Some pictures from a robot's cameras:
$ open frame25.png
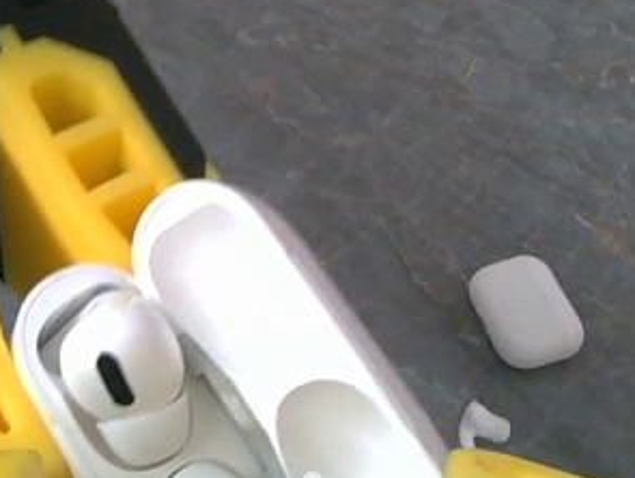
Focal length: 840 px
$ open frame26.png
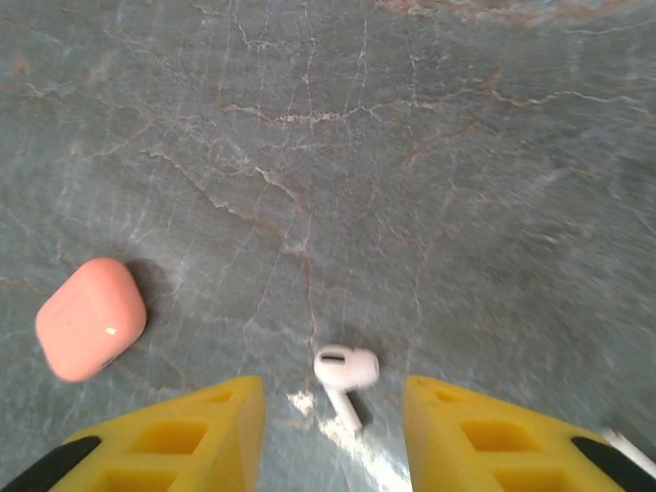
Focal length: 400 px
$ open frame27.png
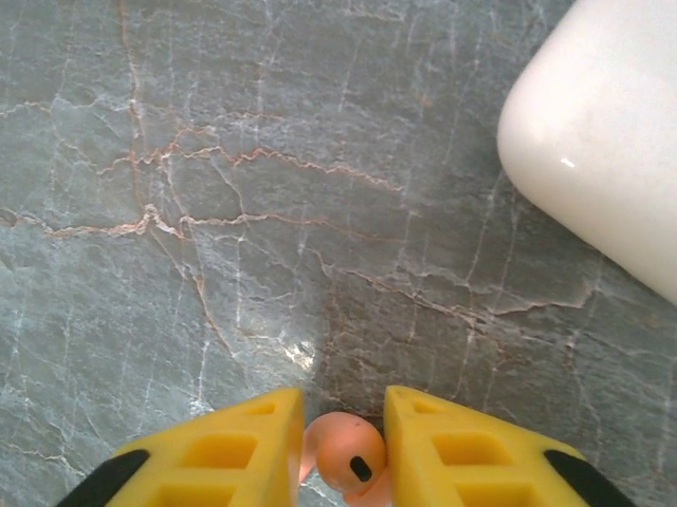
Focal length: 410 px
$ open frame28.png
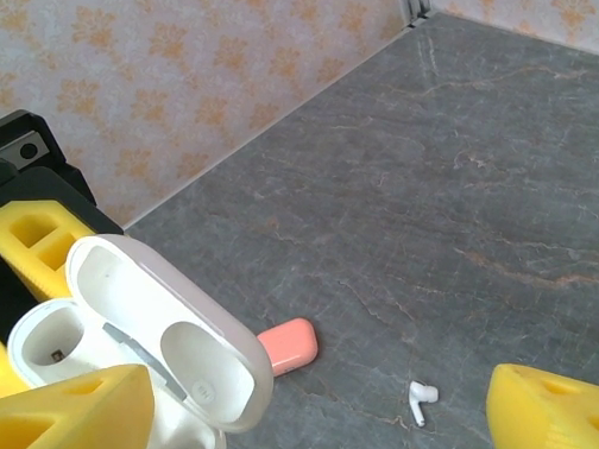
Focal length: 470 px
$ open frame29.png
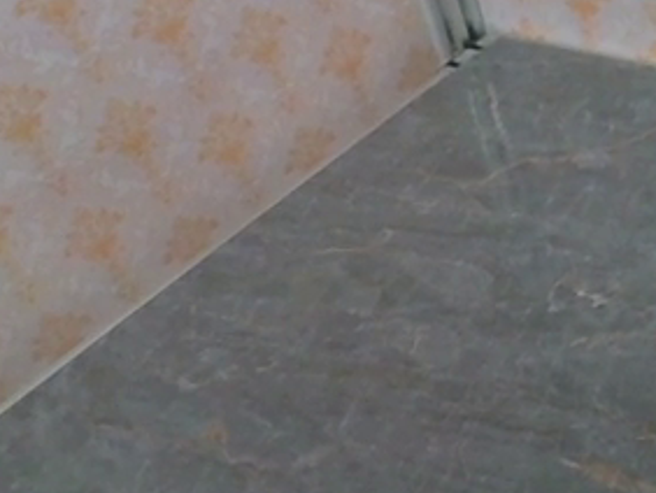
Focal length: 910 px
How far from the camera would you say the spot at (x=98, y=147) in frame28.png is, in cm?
67.3

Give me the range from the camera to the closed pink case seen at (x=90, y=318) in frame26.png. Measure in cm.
18.0

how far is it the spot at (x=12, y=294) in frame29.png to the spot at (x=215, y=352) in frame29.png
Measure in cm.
21.1

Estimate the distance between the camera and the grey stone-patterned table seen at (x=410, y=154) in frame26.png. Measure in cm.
14.4

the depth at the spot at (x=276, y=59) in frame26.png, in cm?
16.9

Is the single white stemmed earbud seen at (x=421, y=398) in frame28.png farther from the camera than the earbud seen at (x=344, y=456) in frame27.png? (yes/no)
Yes.

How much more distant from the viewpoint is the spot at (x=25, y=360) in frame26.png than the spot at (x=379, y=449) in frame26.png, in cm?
8.7

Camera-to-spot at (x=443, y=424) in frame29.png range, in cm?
51.0

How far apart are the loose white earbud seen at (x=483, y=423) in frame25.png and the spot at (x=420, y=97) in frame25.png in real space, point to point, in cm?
23.2

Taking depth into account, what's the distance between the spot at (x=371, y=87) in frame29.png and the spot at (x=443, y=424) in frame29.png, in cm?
44.9

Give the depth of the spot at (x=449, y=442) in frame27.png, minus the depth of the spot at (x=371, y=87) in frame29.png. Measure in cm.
-81.1

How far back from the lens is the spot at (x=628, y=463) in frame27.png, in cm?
7.8

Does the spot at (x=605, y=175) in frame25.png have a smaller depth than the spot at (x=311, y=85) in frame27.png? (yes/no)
No.

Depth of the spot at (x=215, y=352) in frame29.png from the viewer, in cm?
63.5

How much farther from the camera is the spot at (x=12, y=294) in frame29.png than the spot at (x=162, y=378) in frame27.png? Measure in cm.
62.2

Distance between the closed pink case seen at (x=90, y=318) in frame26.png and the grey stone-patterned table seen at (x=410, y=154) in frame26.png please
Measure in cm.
15.7

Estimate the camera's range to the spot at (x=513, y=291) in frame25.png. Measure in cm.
44.8

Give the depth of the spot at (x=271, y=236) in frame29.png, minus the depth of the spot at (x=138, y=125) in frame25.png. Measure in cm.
59.1

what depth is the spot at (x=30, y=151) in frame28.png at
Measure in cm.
17.0

